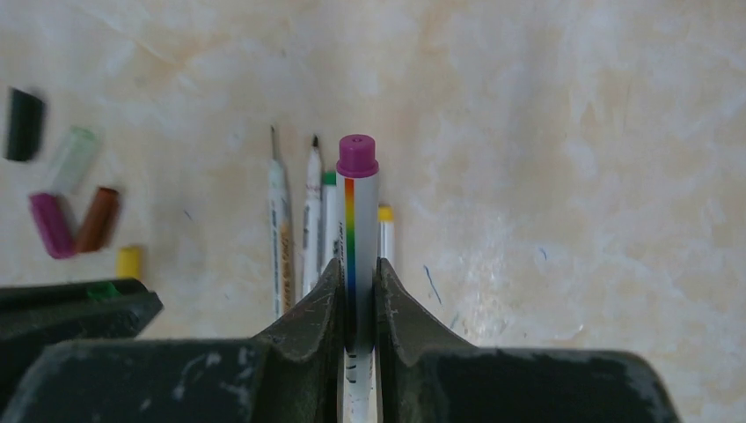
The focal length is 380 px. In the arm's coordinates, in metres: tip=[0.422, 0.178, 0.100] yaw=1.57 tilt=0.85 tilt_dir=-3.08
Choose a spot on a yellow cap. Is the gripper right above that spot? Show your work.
Yellow cap: at (387, 215)
Where the gripper would land: (374, 246)
Offset right in the image ~ 0.008 m
Offset up in the image ~ 0.018 m
Image right, in the arm's axes = (cos(yaw), sin(yaw)) = (cos(1.57), sin(1.57)) = (0.001, 1.000)
Image up, in the arm's axes = (-sin(yaw), cos(yaw)) = (-1.000, 0.001)
Move = offset right * image right + offset up * image up = 0.008 * (0.001, 1.000) + 0.018 * (-1.000, 0.001) = (-0.018, 0.008) m
Goal = tip + move = (0.422, 0.178) + (-0.018, 0.008) = (0.404, 0.186) m
Distance to move = sqrt((-0.018)**2 + 0.008**2) = 0.01970 m
Lined up (within 0.02 m)? 0.01970 < 0.02, so yes
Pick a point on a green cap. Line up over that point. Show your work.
Green cap: at (327, 176)
Where the gripper would land: (374, 246)
Offset right in the image ~ -0.026 m
Offset up in the image ~ 0.040 m
Image right, in the arm's axes = (cos(yaw), sin(yaw)) = (cos(1.57), sin(1.57)) = (0.001, 1.000)
Image up, in the arm's axes = (-sin(yaw), cos(yaw)) = (-1.000, 0.001)
Move = offset right * image right + offset up * image up = -0.026 * (0.001, 1.000) + 0.040 * (-1.000, 0.001) = (-0.040, -0.026) m
Goal = tip + move = (0.422, 0.178) + (-0.040, -0.026) = (0.382, 0.152) m
Distance to move = sqrt((-0.040)**2 + (-0.026)**2) = 0.048 m
Lined up already (within 0.02 m)? 0.048 >= 0.02, so no
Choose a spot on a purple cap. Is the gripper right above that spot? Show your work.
Purple cap: at (47, 215)
Where the gripper would land: (374, 246)
Offset right in the image ~ -0.195 m
Offset up in the image ~ 0.017 m
Image right, in the arm's axes = (cos(yaw), sin(yaw)) = (cos(1.57), sin(1.57)) = (0.001, 1.000)
Image up, in the arm's axes = (-sin(yaw), cos(yaw)) = (-1.000, 0.001)
Move = offset right * image right + offset up * image up = -0.195 * (0.001, 1.000) + 0.017 * (-1.000, 0.001) = (-0.017, -0.195) m
Goal = tip + move = (0.422, 0.178) + (-0.017, -0.195) = (0.405, -0.017) m
Distance to move = sqrt((-0.017)**2 + (-0.195)**2) = 0.196 m
Lined up (within 0.02 m)? 0.196 >= 0.02, so no
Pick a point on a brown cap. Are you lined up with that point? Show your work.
Brown cap: at (94, 233)
Where the gripper would land: (374, 246)
Offset right in the image ~ -0.167 m
Offset up in the image ~ 0.006 m
Image right, in the arm's axes = (cos(yaw), sin(yaw)) = (cos(1.57), sin(1.57)) = (0.001, 1.000)
Image up, in the arm's axes = (-sin(yaw), cos(yaw)) = (-1.000, 0.001)
Move = offset right * image right + offset up * image up = -0.167 * (0.001, 1.000) + 0.006 * (-1.000, 0.001) = (-0.006, -0.167) m
Goal = tip + move = (0.422, 0.178) + (-0.006, -0.167) = (0.416, 0.011) m
Distance to move = sqrt((-0.006)**2 + (-0.167)**2) = 0.167 m
Lined up (within 0.02 m)? 0.167 >= 0.02, so no
